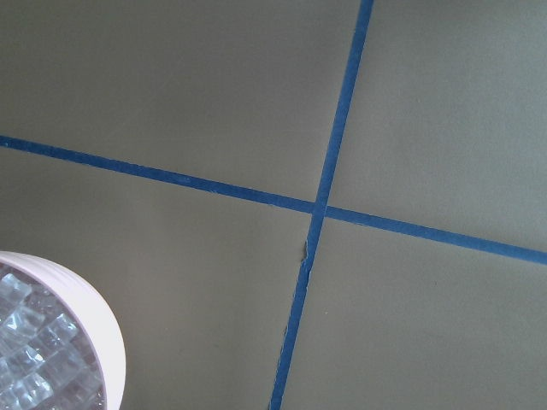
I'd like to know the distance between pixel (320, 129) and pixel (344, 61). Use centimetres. 5.9 centimeters.
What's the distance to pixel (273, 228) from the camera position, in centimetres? 34.4 centimeters.
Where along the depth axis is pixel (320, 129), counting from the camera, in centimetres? 33.5 centimeters.
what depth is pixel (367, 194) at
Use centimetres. 33.6 centimeters.
